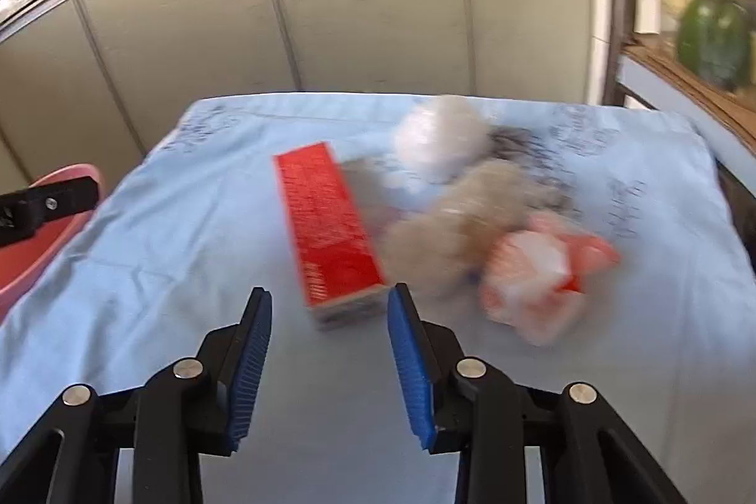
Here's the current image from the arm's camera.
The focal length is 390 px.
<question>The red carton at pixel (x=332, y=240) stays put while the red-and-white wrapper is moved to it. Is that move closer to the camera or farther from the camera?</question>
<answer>farther</answer>
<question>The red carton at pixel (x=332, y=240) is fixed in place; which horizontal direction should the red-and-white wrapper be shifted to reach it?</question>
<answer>left</answer>
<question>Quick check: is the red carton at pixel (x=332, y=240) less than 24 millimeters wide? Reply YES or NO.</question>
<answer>NO</answer>
